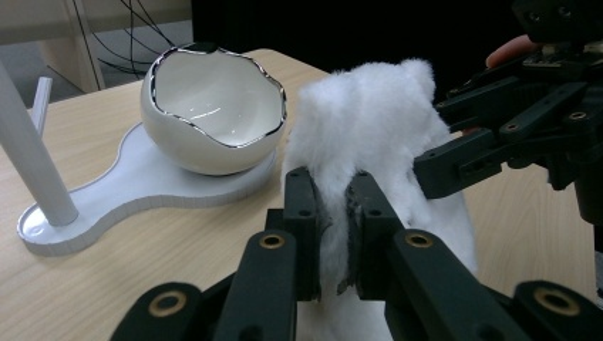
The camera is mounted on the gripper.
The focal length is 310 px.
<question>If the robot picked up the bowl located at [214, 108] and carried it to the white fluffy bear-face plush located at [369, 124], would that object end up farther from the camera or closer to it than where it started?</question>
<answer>closer</answer>
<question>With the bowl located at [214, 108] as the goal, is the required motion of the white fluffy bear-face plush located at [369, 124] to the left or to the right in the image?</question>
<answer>left</answer>
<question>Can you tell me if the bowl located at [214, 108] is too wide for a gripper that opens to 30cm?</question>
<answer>no</answer>
